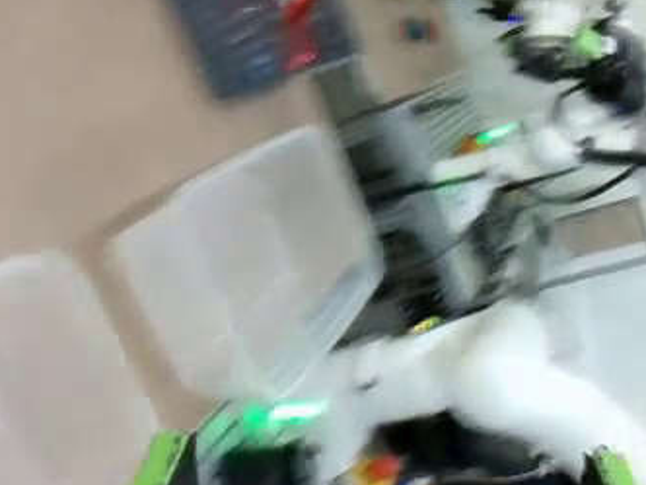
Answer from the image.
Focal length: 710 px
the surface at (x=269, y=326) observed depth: 31.7 inches
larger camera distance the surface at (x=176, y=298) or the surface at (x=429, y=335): the surface at (x=429, y=335)
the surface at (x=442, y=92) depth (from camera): 89.0 inches
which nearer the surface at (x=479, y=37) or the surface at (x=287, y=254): the surface at (x=287, y=254)
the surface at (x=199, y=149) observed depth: 30.7 inches
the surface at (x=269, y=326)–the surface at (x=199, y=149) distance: 8.5 inches
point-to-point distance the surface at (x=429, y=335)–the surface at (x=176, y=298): 15.3 inches
